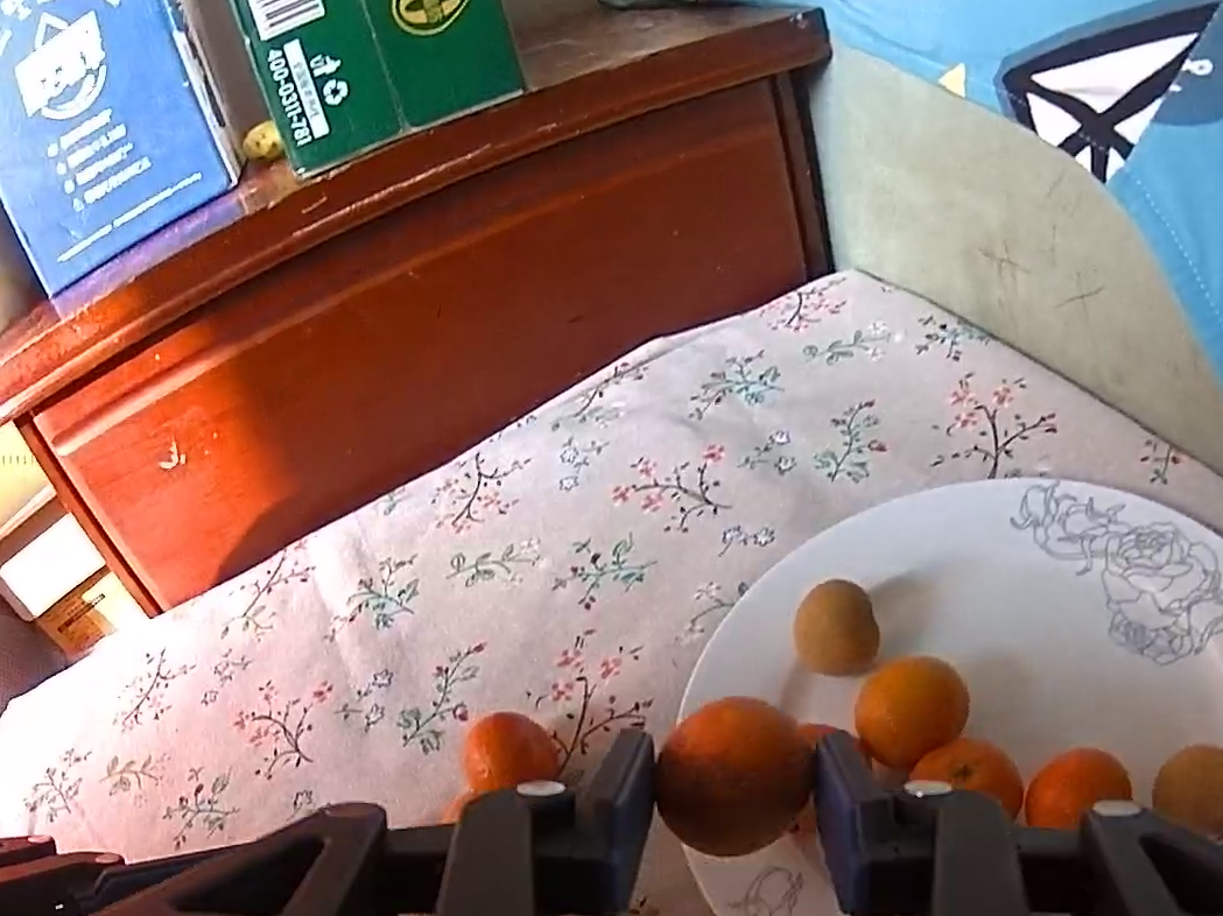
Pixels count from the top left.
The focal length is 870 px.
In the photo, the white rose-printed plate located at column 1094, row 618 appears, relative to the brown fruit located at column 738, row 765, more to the right.
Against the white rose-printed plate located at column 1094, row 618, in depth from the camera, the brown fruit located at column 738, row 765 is closer.
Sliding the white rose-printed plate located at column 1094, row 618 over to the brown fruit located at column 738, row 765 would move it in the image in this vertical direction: down.
